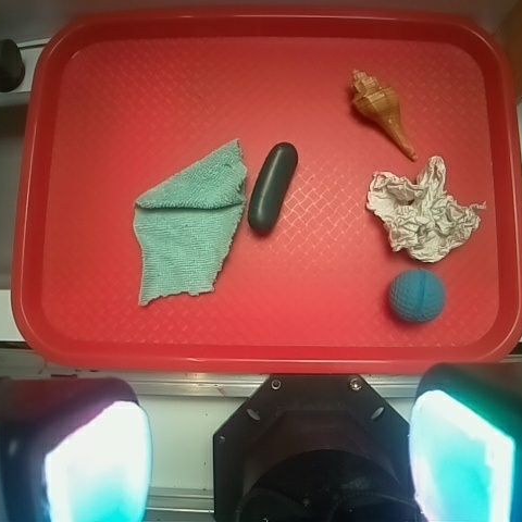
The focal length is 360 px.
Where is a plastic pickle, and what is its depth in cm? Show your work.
Position in the image: (272, 187)
Opposite edges: (255, 231), (287, 142)
Size in pixels = sqrt((287 - 255)^2 + (231 - 142)^2) = 95 px
True size ≈ 6.9 cm
Depth = focal length * true size / size in pixels = 360 * 6.9 / 95 = 26.1 cm
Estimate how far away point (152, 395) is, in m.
0.271
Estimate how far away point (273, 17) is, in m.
0.273
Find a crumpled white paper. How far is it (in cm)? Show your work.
Position in the image: (422, 207)
Opposite edges: (386, 171), (458, 247)
Size in pixels = sqrt((458 - 386)^2 + (247 - 171)^2) = 105 px
True size ≈ 7.7 cm
Depth = focal length * true size / size in pixels = 360 * 7.7 / 105 = 26.4 cm
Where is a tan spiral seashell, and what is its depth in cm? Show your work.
Position in the image: (380, 108)
Opposite edges: (376, 124), (398, 100)
Size in pixels = sqrt((398 - 376)^2 + (124 - 100)^2) = 33 px
True size ≈ 2.3 cm
Depth = focal length * true size / size in pixels = 360 * 2.3 / 33 = 25.1 cm
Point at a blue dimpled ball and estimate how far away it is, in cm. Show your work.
Position in the image: (418, 297)
Opposite edges: (389, 295), (445, 295)
Size in pixels = 445 - 389 = 56 px
True size ≈ 3.8 cm
Depth = focal length * true size / size in pixels = 360 * 3.8 / 56 = 24.4 cm
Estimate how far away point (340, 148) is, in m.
0.276
